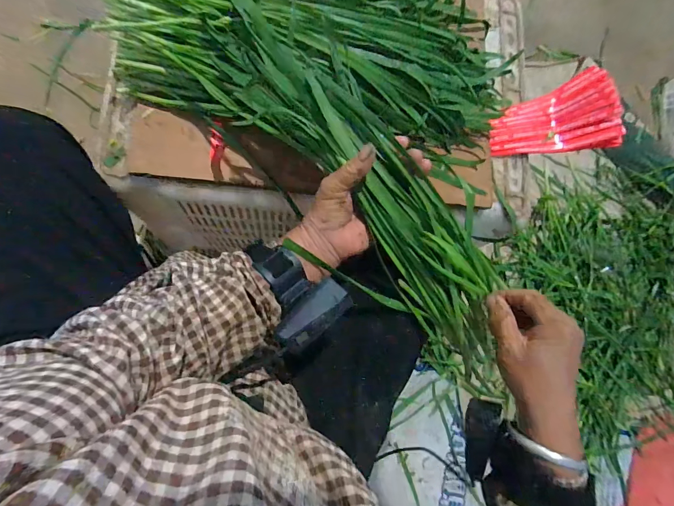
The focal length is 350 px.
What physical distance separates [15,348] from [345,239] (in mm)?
257

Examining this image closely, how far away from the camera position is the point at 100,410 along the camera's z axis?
0.634 ft

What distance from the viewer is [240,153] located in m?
0.44

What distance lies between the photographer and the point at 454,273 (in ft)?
1.15

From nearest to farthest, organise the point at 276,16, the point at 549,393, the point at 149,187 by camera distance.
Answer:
the point at 549,393 < the point at 276,16 < the point at 149,187

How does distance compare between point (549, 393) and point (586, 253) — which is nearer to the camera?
point (549, 393)

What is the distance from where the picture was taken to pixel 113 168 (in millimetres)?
431

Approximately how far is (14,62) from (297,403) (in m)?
1.17

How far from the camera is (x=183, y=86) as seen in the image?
1.338 feet

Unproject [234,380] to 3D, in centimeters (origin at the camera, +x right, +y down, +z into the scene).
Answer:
(-10.1, 12.6, 34.9)

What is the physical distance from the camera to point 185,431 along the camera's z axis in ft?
0.65

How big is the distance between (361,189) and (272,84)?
140 millimetres

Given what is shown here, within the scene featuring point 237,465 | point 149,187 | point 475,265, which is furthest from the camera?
point 149,187

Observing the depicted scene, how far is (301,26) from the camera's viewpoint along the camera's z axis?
39.2cm

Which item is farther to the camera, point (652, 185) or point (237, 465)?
point (652, 185)

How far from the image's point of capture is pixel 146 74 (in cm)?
41.0

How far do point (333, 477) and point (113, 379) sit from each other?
0.504 ft

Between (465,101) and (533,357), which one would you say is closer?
(533,357)

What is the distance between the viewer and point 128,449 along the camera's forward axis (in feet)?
0.52

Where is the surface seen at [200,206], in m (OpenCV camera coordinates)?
(-0.184, -0.062, 0.477)

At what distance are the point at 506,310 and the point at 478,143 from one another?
10.06 inches

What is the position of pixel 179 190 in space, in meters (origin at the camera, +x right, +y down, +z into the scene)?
(-0.197, -0.078, 0.443)

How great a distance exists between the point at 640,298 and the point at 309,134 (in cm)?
102.1
